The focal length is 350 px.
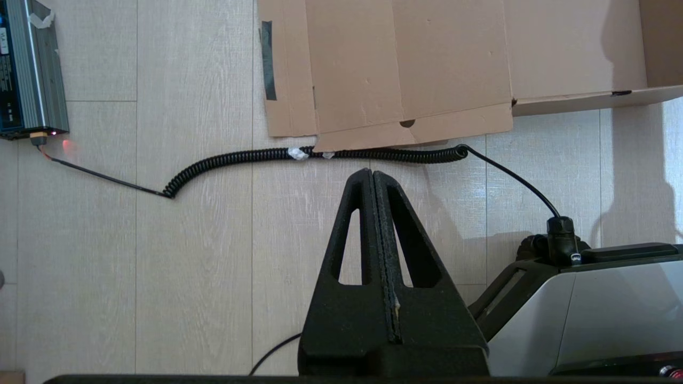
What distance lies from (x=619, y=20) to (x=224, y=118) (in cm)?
71.4

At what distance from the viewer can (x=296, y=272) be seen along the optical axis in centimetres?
59.3

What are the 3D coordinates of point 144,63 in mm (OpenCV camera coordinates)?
(-341, -233, 593)

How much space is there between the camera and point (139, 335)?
1.952 ft

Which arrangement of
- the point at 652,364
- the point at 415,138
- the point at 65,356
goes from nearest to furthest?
the point at 652,364 → the point at 415,138 → the point at 65,356

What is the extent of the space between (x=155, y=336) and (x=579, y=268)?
64.4 centimetres

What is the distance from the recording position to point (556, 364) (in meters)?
0.358

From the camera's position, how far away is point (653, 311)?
1.187ft

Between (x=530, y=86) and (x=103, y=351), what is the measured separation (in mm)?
878

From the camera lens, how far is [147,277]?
1.950 feet

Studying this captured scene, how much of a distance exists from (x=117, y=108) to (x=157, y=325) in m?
0.386

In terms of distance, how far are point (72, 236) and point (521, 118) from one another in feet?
2.658

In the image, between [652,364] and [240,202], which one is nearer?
[652,364]

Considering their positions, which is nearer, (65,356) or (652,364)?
(652,364)

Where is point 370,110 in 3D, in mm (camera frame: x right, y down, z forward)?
(49, -141, 557)

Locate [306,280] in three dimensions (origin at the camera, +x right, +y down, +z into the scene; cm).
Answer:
(-5.8, 14.5, 59.3)

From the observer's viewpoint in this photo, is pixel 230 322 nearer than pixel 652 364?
No

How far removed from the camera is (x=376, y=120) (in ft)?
1.816

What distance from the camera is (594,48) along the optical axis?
1.947 feet

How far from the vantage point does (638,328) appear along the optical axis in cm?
36.1

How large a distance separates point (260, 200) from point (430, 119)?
0.311 meters

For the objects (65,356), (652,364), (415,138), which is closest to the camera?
(652,364)

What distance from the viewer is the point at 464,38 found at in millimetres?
490
